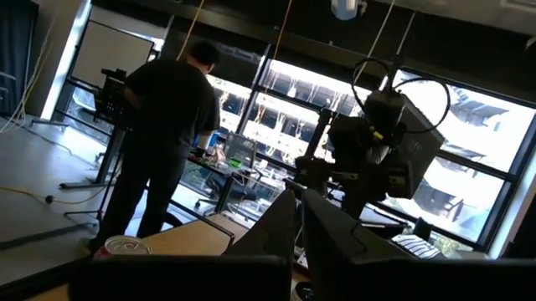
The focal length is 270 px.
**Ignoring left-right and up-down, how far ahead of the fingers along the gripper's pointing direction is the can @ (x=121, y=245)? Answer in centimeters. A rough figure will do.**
17

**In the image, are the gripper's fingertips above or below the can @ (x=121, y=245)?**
above

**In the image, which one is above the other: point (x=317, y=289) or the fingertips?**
the fingertips

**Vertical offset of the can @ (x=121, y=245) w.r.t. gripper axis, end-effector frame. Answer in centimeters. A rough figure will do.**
down 16

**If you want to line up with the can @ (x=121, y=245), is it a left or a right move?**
left

